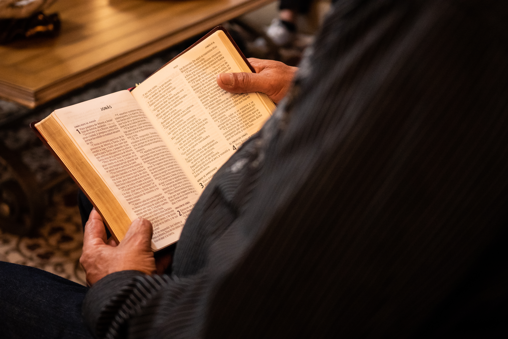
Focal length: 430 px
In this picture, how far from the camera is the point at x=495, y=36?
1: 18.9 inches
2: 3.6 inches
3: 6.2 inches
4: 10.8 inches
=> 4
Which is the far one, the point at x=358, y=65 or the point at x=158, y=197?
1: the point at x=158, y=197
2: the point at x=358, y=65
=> 1
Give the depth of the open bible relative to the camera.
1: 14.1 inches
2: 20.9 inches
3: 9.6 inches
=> 2
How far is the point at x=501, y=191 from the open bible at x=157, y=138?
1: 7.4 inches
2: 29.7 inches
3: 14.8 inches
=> 3
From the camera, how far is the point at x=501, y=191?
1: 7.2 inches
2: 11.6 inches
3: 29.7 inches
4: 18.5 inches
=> 2
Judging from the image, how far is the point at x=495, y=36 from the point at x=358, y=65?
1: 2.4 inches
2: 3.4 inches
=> 2
